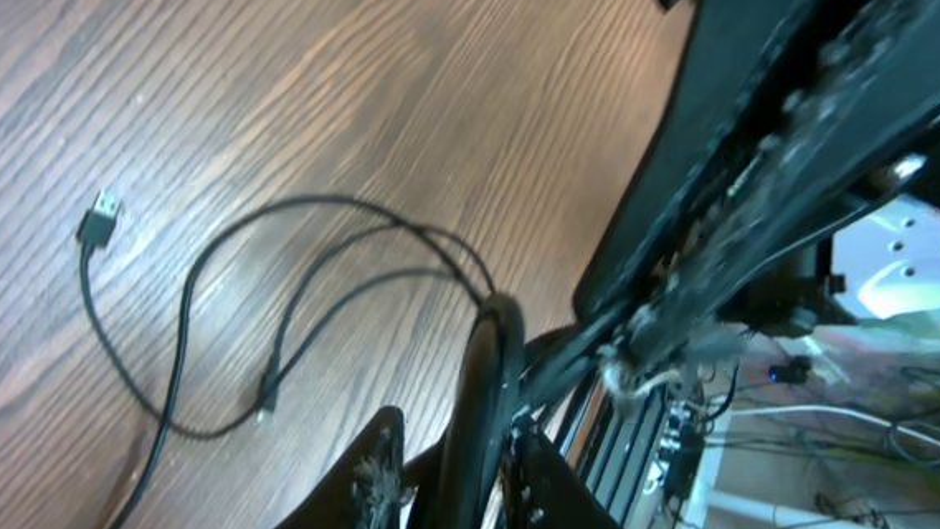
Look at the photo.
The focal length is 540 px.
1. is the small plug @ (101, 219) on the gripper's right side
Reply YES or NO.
NO
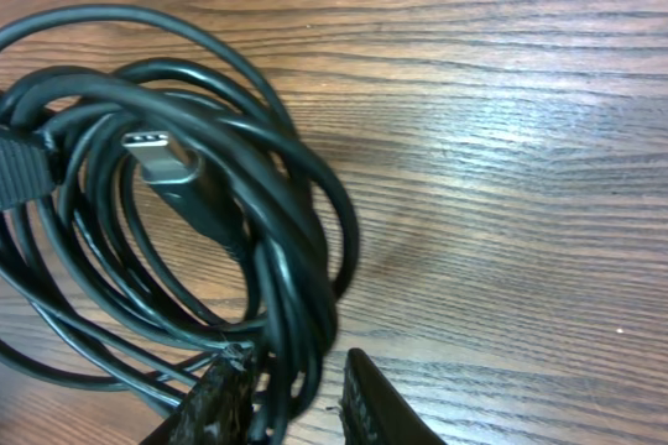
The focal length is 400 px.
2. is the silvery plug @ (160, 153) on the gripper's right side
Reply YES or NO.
NO
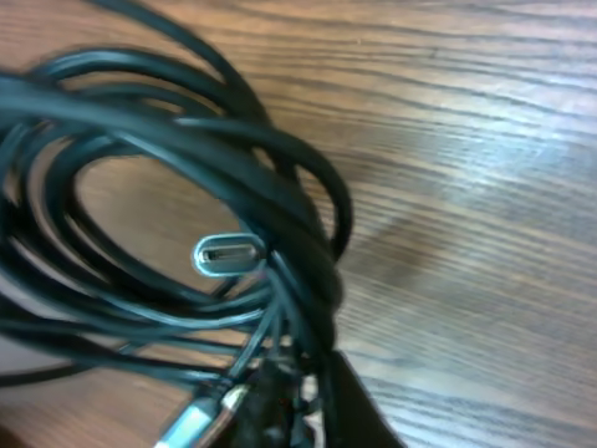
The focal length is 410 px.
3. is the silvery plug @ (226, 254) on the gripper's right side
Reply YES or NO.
NO
